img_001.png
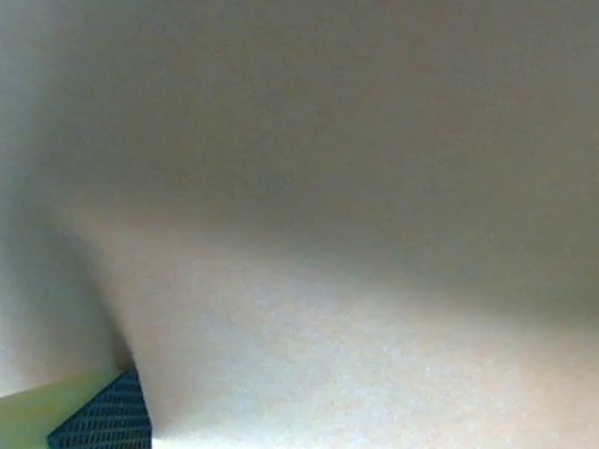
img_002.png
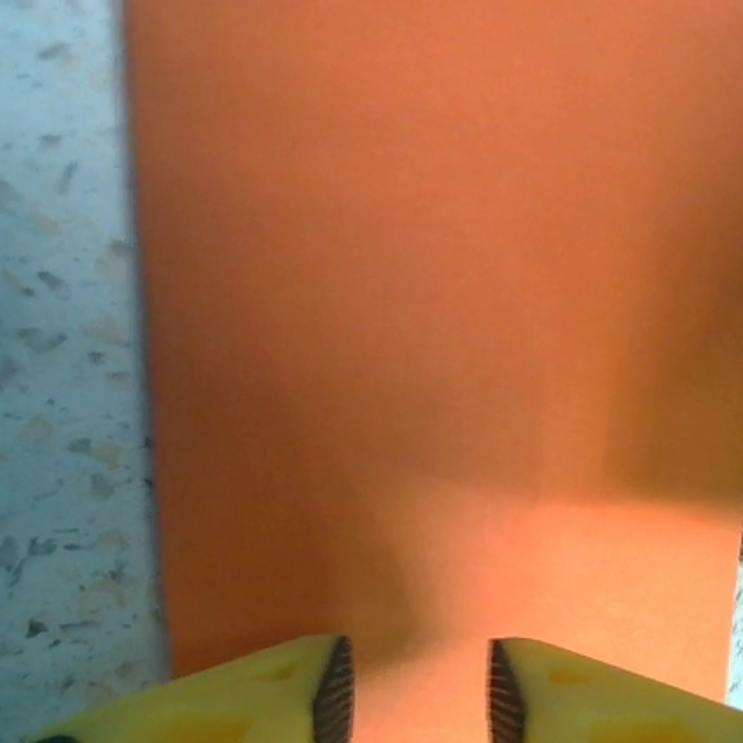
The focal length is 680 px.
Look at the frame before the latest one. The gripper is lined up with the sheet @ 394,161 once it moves 0.002 m left and 0.038 m up.
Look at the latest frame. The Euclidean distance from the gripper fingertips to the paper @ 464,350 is 0.045 m.
